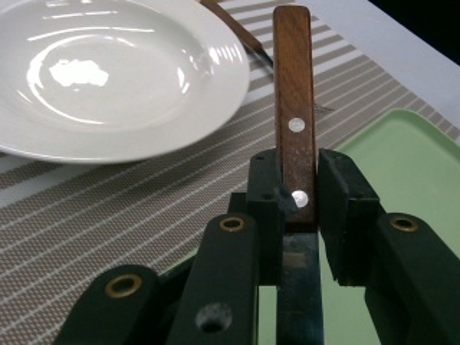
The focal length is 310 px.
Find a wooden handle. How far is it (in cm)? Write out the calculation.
Pixel: (293, 97)
Edge pixels: (277, 119), (314, 118)
Apparent size = √((314 - 277)² + (119 - 118)²) = 37 px
Real size ≈ 1.2 cm
Distance = focal length · real size / apparent size = 310 · 1.2 / 37 = 10.1 cm
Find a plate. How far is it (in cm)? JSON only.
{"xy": [104, 81], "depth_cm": 24.0}
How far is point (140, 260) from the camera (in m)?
0.180
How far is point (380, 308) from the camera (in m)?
0.072
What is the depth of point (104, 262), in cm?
17.4
